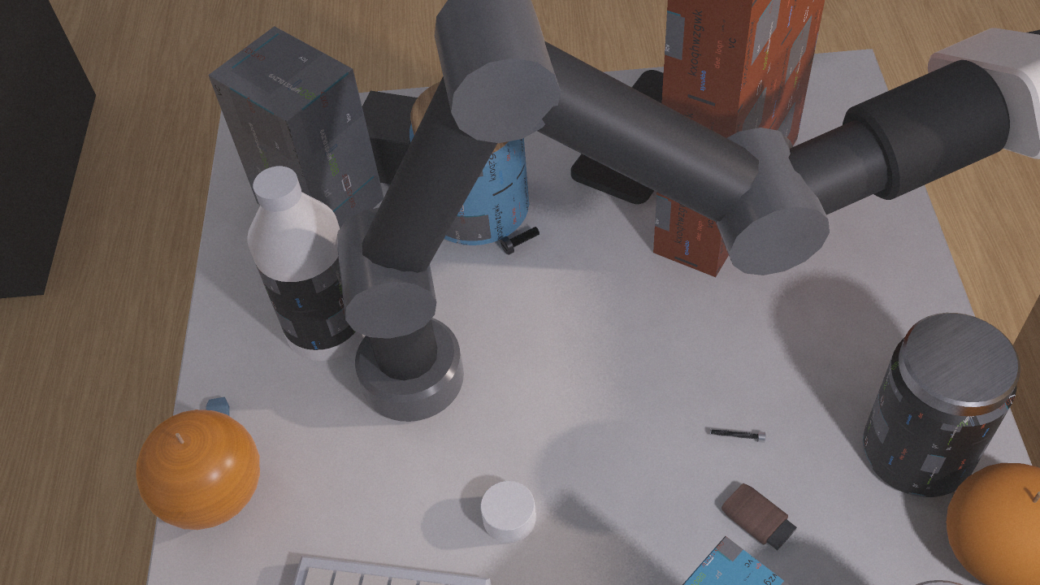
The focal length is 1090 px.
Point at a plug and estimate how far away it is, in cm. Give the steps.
Position in the image: (758, 517)
Opposite edges: (731, 494), (786, 539)
Size in pixels = √((786 − 731)² + (539 − 494)²) = 71 px
Physical size ≈ 4.6 cm
Distance = focal length × physical size ÷ size in pixels = 1090 × 4.6 ÷ 71 = 70.6 cm
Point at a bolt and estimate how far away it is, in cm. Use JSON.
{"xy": [517, 240], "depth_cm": 89.4}
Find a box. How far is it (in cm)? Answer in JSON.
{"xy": [300, 120], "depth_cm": 80.7}
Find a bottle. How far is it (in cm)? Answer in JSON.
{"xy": [301, 266], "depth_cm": 75.3}
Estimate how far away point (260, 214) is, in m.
0.747
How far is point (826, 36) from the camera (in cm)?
204.2
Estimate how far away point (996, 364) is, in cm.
66.5
